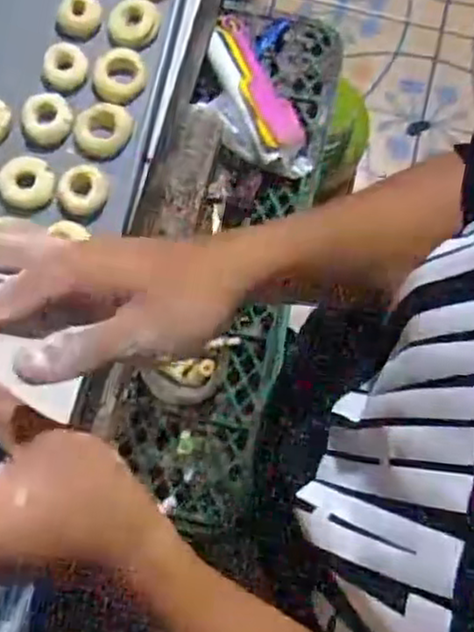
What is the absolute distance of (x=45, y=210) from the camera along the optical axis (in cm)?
57.8

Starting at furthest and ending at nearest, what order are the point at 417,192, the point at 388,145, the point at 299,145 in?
the point at 388,145, the point at 299,145, the point at 417,192

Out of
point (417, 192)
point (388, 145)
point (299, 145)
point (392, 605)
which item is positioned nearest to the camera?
point (392, 605)

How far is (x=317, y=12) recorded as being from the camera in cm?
161.1

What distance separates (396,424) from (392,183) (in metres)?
0.188

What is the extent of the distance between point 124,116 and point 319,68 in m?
0.300

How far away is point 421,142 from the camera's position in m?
1.619

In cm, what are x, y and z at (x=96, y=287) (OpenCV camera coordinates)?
(-6.7, -1.4, 33.1)

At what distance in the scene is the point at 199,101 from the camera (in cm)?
76.9

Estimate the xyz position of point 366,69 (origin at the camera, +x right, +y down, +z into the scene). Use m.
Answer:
(0.309, -0.587, 1.616)

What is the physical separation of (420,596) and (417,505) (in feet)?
0.130

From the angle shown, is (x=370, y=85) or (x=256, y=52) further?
(x=370, y=85)

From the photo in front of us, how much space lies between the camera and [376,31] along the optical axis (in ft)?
5.402

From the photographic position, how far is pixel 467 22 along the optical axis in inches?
67.98

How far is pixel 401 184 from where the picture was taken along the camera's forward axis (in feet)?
1.531

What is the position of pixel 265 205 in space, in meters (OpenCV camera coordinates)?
(0.033, -0.126, 0.780)

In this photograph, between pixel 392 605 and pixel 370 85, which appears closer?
pixel 392 605

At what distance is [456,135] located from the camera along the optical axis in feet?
5.361

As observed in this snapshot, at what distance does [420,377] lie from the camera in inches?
13.37

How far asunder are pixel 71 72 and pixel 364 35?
1206 millimetres

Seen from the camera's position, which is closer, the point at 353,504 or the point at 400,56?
the point at 353,504

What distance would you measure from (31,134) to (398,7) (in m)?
1.367

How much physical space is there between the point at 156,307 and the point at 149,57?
0.351 meters
